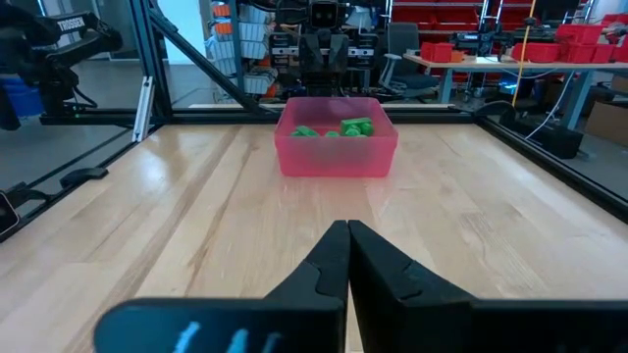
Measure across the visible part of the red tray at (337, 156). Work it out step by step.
Real span ≈ 17.4 cm
Edges: (275, 137), (397, 137)
Span in pixels = 397 − 275 = 122 px
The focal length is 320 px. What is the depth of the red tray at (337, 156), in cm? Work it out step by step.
Distance from the camera = focal length × real span ÷ span in pixels = 320 × 17.4 ÷ 122 = 45.6 cm
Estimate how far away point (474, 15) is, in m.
3.778
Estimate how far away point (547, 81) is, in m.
3.213
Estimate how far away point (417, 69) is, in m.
3.594
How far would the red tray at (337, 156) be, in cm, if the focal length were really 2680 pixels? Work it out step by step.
Distance from the camera = focal length × real span ÷ span in pixels = 2680 × 17.4 ÷ 122 = 382.2 cm
